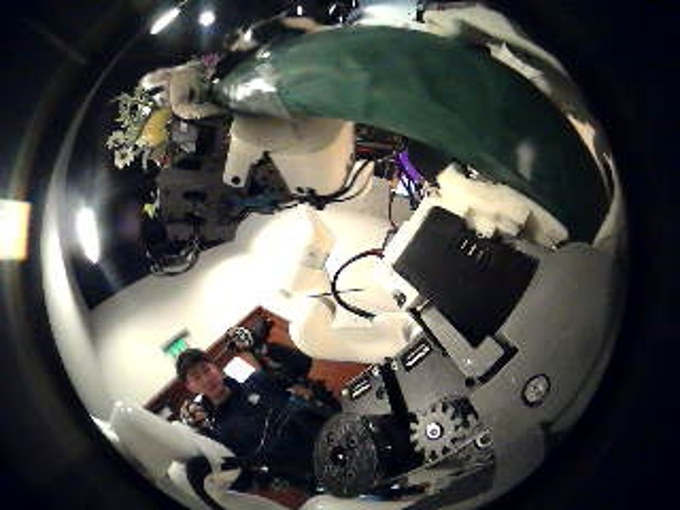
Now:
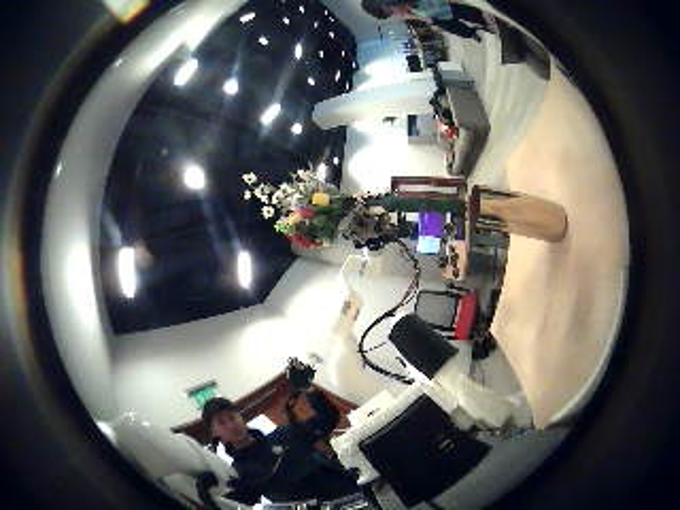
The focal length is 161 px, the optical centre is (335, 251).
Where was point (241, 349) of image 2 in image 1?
[208, 292]
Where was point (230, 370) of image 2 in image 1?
[199, 317]
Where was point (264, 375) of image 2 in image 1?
[234, 316]
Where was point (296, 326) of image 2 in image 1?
[263, 263]
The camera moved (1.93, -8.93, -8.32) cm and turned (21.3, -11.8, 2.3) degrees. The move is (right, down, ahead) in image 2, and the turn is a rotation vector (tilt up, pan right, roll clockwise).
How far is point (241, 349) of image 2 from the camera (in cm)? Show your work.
Same point in image 1: (208, 292)
Lens distortion: too large to triangulate
Depth by eye ≈ 165.6 cm
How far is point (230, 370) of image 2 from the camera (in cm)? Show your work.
Same point in image 1: (199, 317)
Lens distortion: too large to triangulate
Depth by eye ≈ 127.2 cm
